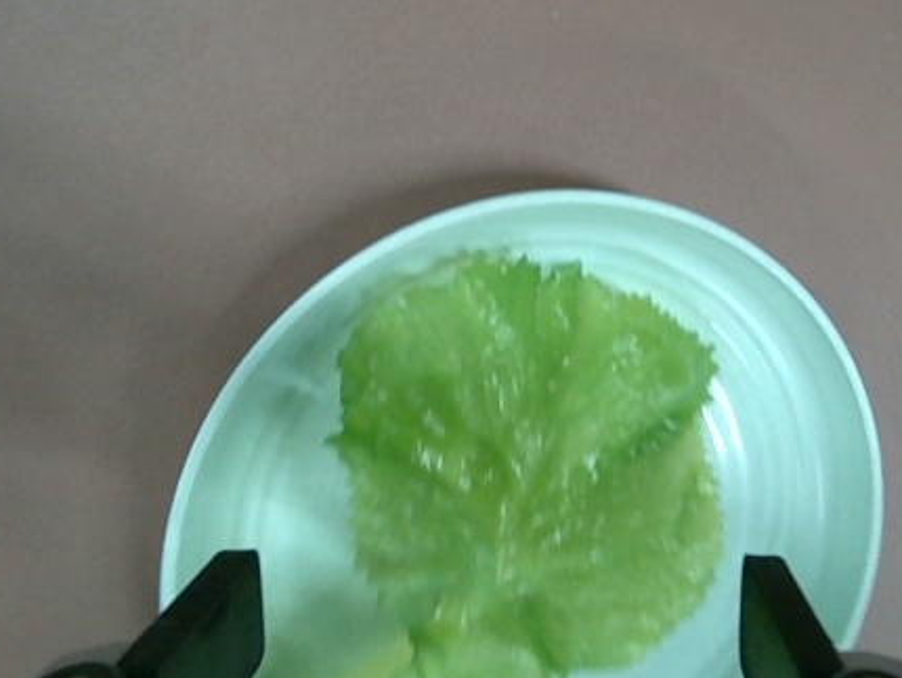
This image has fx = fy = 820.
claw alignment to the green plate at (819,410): right by 89 millimetres; up by 21 millimetres
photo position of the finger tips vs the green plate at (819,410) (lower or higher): lower
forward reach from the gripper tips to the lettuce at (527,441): 51 millimetres
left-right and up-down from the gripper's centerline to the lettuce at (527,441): right by 4 millimetres; up by 19 millimetres
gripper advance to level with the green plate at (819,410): 77 millimetres
